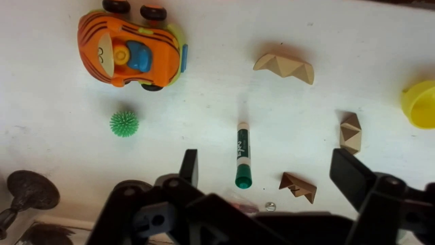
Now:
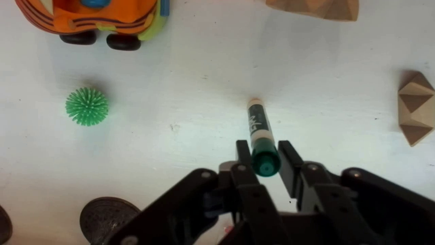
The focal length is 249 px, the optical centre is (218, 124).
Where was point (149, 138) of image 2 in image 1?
[166, 143]
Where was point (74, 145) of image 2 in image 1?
[110, 145]
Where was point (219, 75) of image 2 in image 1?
[218, 106]
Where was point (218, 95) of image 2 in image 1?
[217, 118]
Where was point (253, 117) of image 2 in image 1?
[239, 143]
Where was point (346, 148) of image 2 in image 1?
[304, 158]
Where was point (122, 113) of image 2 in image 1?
[147, 126]
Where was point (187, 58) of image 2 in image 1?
[196, 93]
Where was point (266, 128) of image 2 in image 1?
[247, 155]
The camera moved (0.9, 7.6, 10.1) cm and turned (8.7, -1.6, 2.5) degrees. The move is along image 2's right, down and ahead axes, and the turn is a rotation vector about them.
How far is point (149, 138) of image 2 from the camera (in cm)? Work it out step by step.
In image 1: (166, 143)
Lens distortion: small
Without the rotation = (166, 143) rotated by (-8.7, 1.6, -2.5) degrees = (174, 184)
Parallax in y = 184 - 138 = 46 px
Pixels from centre = 184 - 124 = 60 px
Depth = (focal length × move down - pixels from centre × move ahead) / parallax = (249 × 7.6 - 60 × 10.1) / 46 = (1892.4 - 606) / 46 = 1286.4 / 46 = 28.0 cm
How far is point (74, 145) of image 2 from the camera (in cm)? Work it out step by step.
In image 1: (110, 145)
Lens distortion: small
Without the rotation = (110, 145) rotated by (-8.7, 1.6, -2.5) degrees = (117, 188)
Parallax in x = 117 - 74 = 43 px
Pixels from centre = 117 - 218 = -101 px
Depth = (focal length × move right - pixels from centre × move ahead) / parallax = (249 × 0.9 - (-101) × 10.1) / 43 = (224.1 - (-1020.1)) / 43 = 1244.2 / 43 = 28.9 cm
